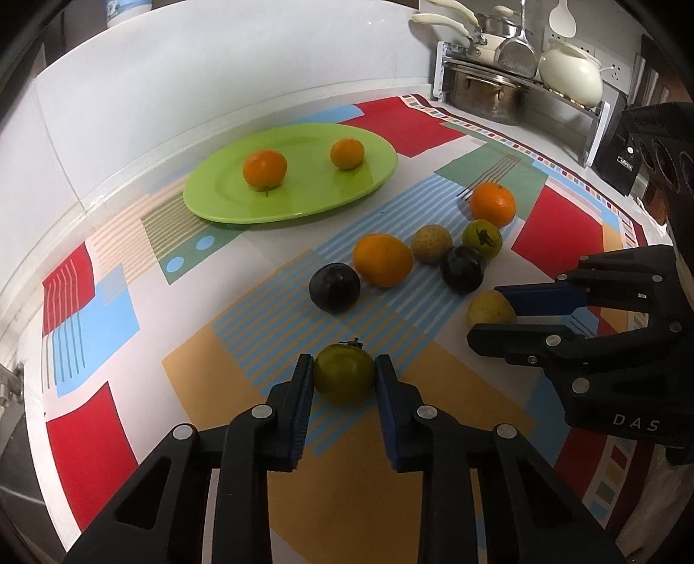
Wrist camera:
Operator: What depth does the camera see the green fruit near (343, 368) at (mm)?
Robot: Roughly 106 millimetres.
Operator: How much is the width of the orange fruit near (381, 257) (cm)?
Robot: Roughly 3.4 centimetres.
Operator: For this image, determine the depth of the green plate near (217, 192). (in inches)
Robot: Roughly 8.7 inches.
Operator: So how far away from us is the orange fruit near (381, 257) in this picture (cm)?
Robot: Roughly 14.4 centimetres.
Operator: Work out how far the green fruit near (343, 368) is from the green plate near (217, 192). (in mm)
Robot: Roughly 209 millimetres.
